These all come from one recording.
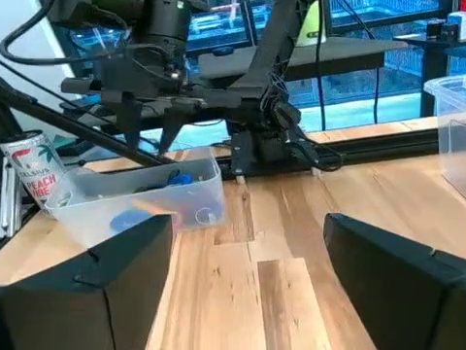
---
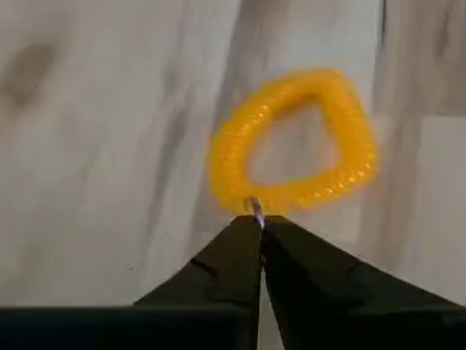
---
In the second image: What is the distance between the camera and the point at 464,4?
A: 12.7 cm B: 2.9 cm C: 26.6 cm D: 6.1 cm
A: 12.7 cm
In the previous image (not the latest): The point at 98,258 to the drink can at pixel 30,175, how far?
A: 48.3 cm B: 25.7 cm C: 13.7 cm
A: 48.3 cm
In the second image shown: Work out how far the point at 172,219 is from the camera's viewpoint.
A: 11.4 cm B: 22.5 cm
A: 11.4 cm
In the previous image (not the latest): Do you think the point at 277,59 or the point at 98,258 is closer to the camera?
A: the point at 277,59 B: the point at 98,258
B: the point at 98,258
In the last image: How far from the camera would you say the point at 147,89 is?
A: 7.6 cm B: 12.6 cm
B: 12.6 cm
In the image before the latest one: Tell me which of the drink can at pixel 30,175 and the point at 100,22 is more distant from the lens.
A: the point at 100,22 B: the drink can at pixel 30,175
B: the drink can at pixel 30,175
